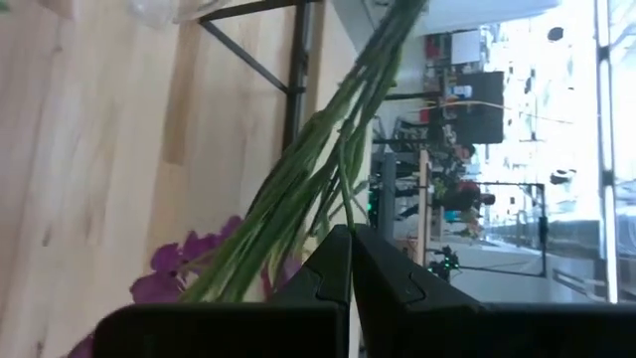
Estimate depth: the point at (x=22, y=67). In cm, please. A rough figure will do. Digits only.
21
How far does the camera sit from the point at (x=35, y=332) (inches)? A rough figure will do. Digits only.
9
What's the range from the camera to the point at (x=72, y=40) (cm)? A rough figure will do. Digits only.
24
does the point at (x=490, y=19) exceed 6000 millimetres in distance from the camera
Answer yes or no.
No.
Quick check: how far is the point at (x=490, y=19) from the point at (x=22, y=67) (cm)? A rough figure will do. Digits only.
408
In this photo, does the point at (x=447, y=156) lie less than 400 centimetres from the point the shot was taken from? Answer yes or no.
Yes.
